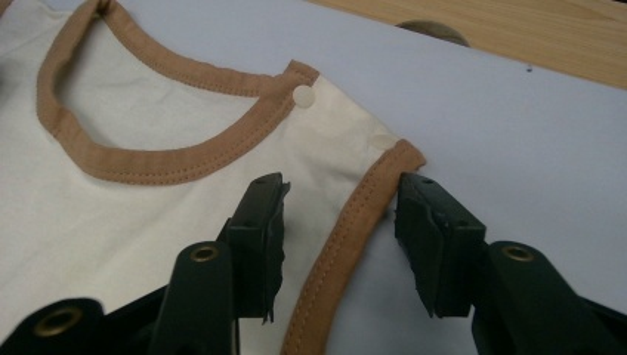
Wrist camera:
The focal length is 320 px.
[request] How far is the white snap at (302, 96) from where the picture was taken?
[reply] 5 inches
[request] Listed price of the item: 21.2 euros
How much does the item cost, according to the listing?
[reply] The item is listed at 21.2 euros.
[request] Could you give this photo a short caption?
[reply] Gripper reaching for a brown-trimmed cream garment
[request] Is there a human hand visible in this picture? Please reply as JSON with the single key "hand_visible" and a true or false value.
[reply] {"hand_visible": false}
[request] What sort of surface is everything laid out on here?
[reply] A pale, smooth covering over wood
